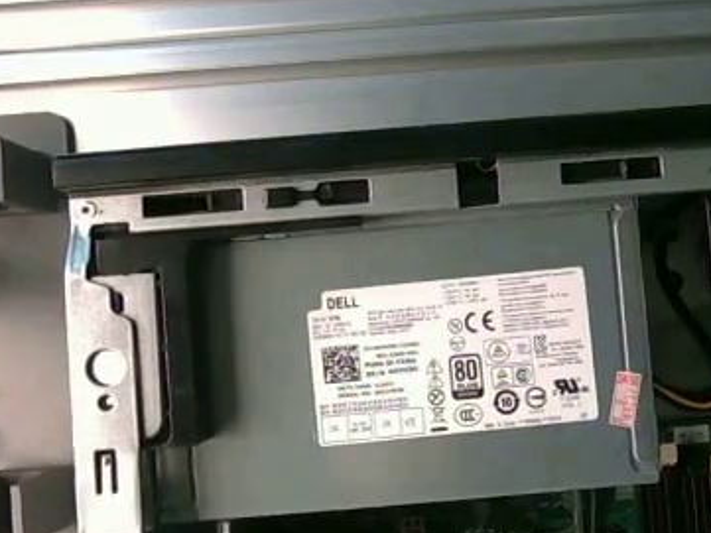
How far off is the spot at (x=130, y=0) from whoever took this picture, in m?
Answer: Its depth is about 0.395 m.
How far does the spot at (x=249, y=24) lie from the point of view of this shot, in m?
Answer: Roughly 0.388 m.
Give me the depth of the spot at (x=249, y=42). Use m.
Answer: Around 0.388 m.
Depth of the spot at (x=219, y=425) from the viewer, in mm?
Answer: Approximately 220 mm.
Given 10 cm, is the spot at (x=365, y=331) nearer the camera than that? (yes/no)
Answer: No.
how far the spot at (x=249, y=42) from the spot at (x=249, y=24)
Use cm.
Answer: roughly 0.9 cm
